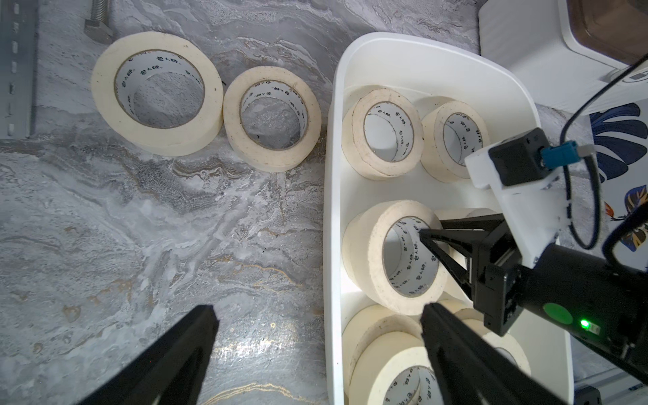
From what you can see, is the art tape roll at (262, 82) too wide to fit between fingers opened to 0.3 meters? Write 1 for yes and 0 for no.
0
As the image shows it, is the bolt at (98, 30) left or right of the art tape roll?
Left.
